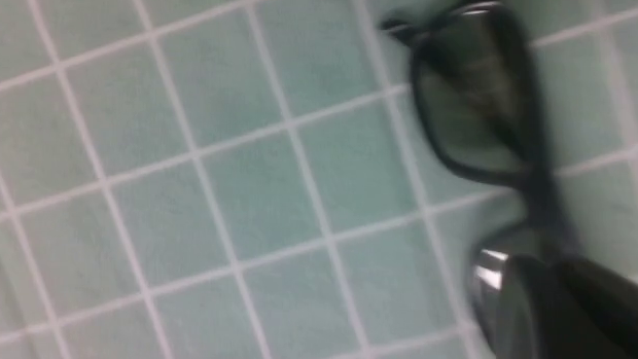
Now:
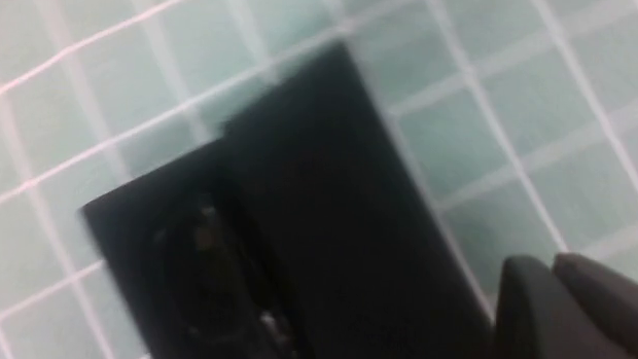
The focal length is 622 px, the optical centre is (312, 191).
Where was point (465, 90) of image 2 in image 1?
out of view
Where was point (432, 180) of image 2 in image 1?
out of view
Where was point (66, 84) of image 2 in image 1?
out of view
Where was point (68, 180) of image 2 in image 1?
out of view
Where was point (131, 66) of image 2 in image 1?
out of view
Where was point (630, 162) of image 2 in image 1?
out of view
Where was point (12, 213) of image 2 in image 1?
out of view
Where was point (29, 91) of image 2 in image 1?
out of view
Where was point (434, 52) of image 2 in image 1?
out of view
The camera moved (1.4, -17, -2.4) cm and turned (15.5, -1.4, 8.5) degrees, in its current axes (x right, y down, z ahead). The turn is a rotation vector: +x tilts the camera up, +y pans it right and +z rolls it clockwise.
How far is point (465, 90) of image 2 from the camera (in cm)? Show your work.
In image 1: out of view, so can't triangulate
Depth ≈ 29.4 cm
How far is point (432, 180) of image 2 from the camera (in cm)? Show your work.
In image 1: out of view, so can't triangulate
Depth ≈ 29.0 cm
